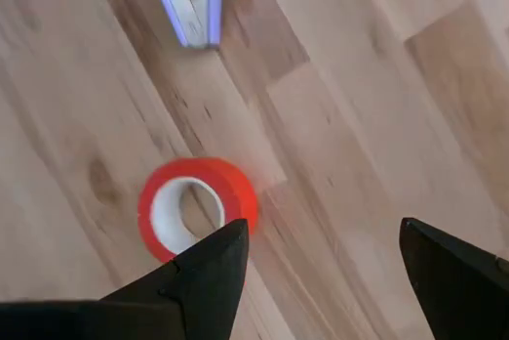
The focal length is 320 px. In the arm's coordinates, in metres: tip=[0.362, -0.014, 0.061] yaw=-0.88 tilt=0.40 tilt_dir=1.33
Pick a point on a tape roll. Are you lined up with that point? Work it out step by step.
Tape roll: at (210, 172)
Where the gripper would land: (348, 205)
Offset right in the picture ≈ -0.070 m
Offset up in the picture ≈ 0.019 m
Picture right, in the arm's axes = (cos(yaw), sin(yaw)) = (cos(-0.88), sin(-0.88)) = (0.637, -0.771)
Picture up, in the arm's axes = (-sin(yaw), cos(yaw)) = (0.771, 0.637)
Move = offset right · picture right + offset up · picture up = -0.070 · (0.637, -0.771) + 0.019 · (0.771, 0.637) = (-0.030, 0.066) m
Goal = tip + move = (0.362, -0.014) + (-0.030, 0.066) = (0.332, 0.052) m
Distance to move = √((-0.030)² + 0.066²) = 0.072 m
Lined up (within 0.02 m)? 0.072 ≥ 0.02, so no
